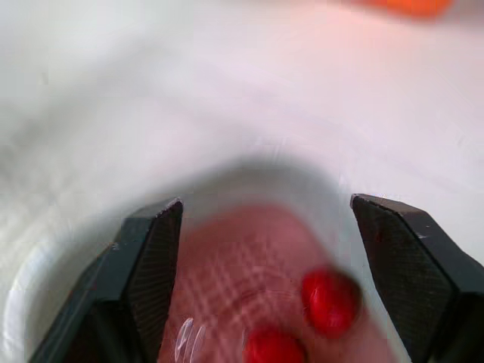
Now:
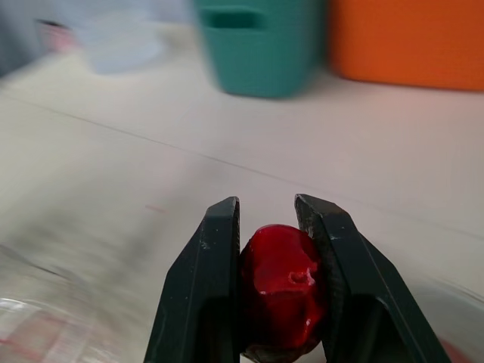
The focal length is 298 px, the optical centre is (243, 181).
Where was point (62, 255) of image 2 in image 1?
out of view
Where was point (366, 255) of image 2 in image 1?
on the gripper
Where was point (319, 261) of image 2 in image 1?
on the gripper
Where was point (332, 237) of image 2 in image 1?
on the gripper
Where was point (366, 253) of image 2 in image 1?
on the gripper
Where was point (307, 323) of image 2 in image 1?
on the gripper
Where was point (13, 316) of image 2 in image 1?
out of view
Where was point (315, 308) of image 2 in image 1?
on the gripper
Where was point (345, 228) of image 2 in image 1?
on the gripper
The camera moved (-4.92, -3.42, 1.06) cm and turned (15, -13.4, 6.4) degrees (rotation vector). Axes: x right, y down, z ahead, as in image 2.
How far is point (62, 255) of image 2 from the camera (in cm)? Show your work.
In image 1: out of view, so can't triangulate
Depth by eye ≈ 29.2 cm
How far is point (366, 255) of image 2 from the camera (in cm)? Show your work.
In image 1: it moves with the camera, so can't triangulate
Depth by eye ≈ 6.2 cm
